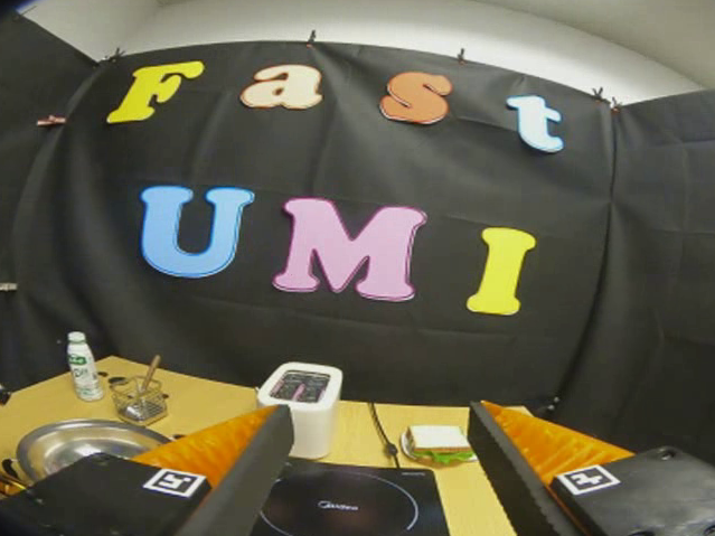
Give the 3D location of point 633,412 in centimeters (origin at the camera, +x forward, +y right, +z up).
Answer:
(64.4, 82.7, -47.4)

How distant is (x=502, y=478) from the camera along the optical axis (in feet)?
0.274

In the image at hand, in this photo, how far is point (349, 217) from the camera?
2.747 feet

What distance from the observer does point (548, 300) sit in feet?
2.789

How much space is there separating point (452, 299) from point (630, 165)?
31.79 inches

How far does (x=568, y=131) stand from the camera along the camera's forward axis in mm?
823

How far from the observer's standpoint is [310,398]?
52.4 centimetres

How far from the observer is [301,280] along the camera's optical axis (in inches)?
33.38

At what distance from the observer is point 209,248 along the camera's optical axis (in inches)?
33.76

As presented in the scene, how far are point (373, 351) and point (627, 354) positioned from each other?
77.5 cm

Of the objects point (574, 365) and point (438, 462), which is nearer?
point (438, 462)

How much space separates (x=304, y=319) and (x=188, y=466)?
0.784m

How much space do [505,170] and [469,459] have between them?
0.805 metres

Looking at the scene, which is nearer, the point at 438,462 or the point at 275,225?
the point at 438,462

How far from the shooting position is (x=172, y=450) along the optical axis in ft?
0.280

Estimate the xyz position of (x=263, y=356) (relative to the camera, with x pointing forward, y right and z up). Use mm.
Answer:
(862, -257, -265)
